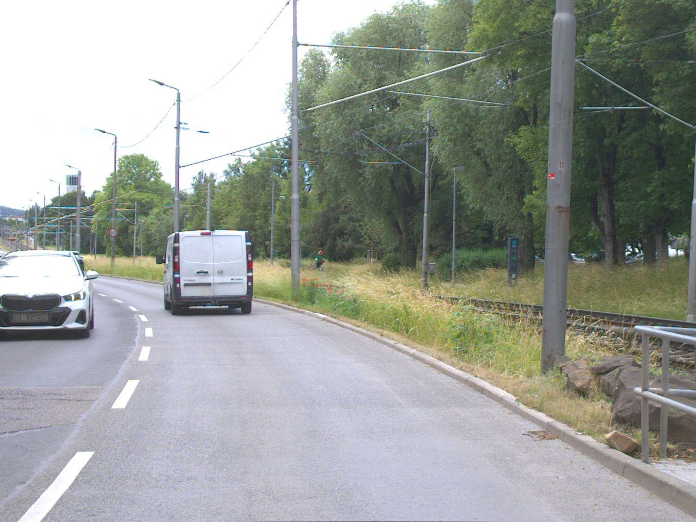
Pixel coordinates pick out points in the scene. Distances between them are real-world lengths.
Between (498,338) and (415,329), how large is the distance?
471cm

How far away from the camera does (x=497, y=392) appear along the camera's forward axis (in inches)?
575

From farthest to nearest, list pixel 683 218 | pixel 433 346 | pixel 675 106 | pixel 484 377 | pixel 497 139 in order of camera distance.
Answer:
1. pixel 497 139
2. pixel 683 218
3. pixel 675 106
4. pixel 433 346
5. pixel 484 377

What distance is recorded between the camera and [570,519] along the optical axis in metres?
8.41

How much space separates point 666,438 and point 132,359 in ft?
36.8

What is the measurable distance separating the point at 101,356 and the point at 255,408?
7.89 m

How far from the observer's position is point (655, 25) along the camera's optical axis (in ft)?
157

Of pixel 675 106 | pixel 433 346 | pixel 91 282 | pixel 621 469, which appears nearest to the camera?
pixel 621 469

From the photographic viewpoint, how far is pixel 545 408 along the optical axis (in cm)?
1266

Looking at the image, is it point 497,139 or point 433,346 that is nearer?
point 433,346

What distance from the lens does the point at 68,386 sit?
54.0 ft

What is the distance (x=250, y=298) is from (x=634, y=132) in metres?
29.7

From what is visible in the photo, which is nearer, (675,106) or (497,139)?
(675,106)

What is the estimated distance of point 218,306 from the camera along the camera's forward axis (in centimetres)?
3413

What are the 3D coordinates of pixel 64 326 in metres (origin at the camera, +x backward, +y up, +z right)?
(-25.46, -1.10, -4.83)

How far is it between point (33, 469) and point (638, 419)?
4.27 meters

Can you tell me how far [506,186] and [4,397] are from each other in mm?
61880

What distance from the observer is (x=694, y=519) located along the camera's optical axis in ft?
27.5

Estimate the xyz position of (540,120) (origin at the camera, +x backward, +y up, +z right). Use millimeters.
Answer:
(-73413, 6906, 9476)

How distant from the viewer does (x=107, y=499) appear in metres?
8.99

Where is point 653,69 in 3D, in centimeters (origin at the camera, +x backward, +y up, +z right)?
(-5563, 711, 1144)

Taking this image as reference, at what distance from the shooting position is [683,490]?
8.73 m

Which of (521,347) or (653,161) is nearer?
(521,347)
